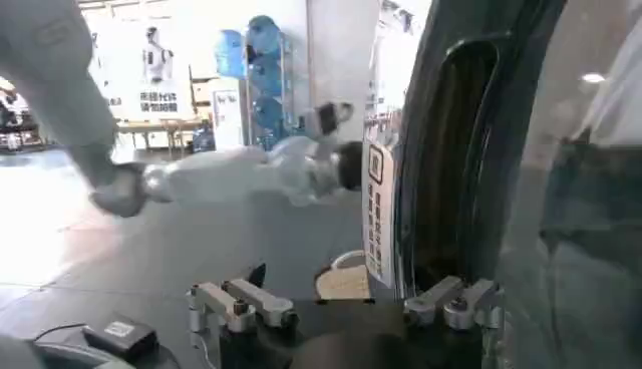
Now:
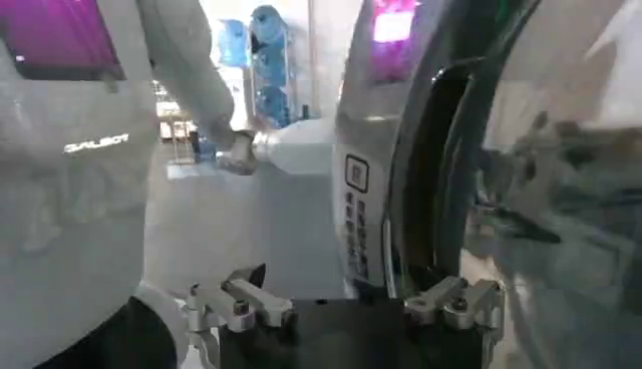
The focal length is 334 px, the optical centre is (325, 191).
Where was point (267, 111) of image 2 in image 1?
[263, 123]
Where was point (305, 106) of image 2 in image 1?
[301, 117]
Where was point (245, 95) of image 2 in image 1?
[240, 106]
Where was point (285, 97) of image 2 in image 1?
[281, 108]
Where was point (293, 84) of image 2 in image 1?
[289, 95]
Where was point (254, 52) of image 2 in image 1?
[250, 62]
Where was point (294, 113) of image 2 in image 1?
[291, 124]
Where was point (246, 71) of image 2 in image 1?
[242, 82]
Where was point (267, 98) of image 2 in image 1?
[261, 109]
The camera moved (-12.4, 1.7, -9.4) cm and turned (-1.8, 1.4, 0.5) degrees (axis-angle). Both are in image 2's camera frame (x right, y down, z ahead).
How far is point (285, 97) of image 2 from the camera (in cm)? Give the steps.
In image 1: (281, 108)
Lens distortion: small
Corrected for the turn = (281, 108) rotated by (1.8, -1.4, -0.5) degrees = (271, 97)
Disparity in x = 271 − 285 = -14 px
Pixels from centre = 271 − 325 = -54 px
Depth = (focal length × move right − pixels from centre × move ahead) ÷ disparity = (334 × (-12.4) − (-54) × (-9.4)) ÷ (-14) = (-4141.6 − 507.6) ÷ (-14) = -4649.2 ÷ (-14) = 332.1 cm
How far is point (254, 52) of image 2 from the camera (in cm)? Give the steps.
In image 1: (250, 62)
Lens distortion: small
Corrected for the turn = (250, 62) rotated by (1.8, -1.4, -0.5) degrees = (239, 50)
Disparity in x = 239 − 254 = -15 px
Pixels from centre = 239 − 325 = -86 px
Depth = (focal length × move right − pixels from centre × move ahead) ÷ disparity = (334 × (-12.4) − (-86) × (-9.4)) ÷ (-15) = (-4141.6 − 808.4) ÷ (-15) = -4950 ÷ (-15) = 330.0 cm
